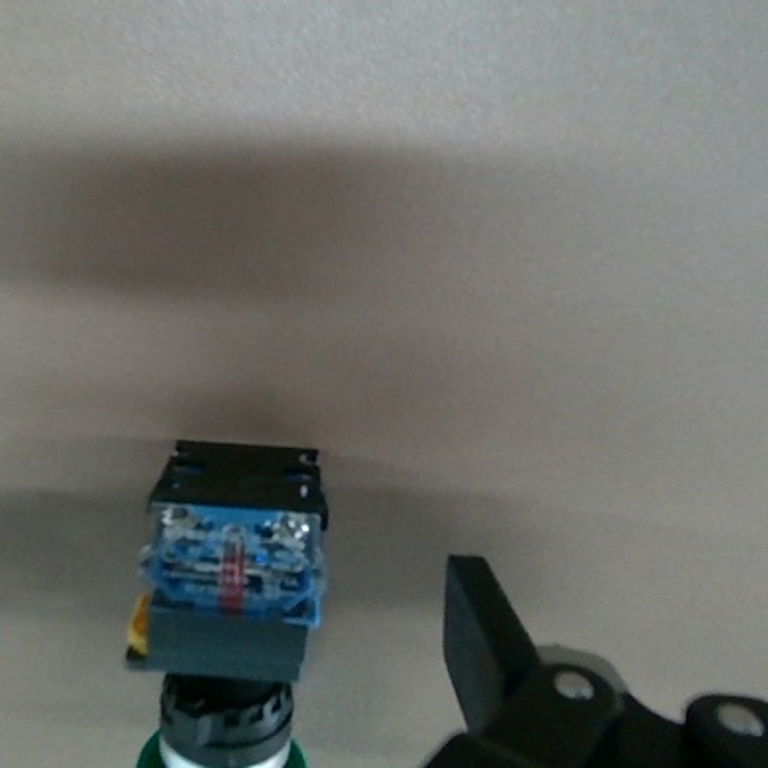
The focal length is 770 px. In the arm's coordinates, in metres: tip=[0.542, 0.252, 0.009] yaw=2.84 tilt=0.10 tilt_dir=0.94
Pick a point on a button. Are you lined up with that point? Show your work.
Button: at (233, 560)
Where the gripper would land: (226, 573)
Gap right in the picture: about 0.003 m
Gap up in the picture: about 0.011 m
Picture right, in the arm's axes = (cos(yaw), sin(yaw)) = (cos(2.84), sin(2.84)) = (-0.955, 0.297)
Picture up, in the arm's axes = (-sin(yaw), cos(yaw)) = (-0.297, -0.955)
Move = gap right * picture right + gap up * picture up = 0.003 * (-0.955, 0.297) + 0.011 * (-0.297, -0.955) = (-0.006, -0.010) m
Goal = tip + move = (0.542, 0.252) + (-0.006, -0.010) = (0.536, 0.242) m
Length of the move = sqrt((-0.006)^2 + (-0.010)^2) = 0.012 m
Lined up (within 0.02 m)? 0.012 < 0.02, so yes
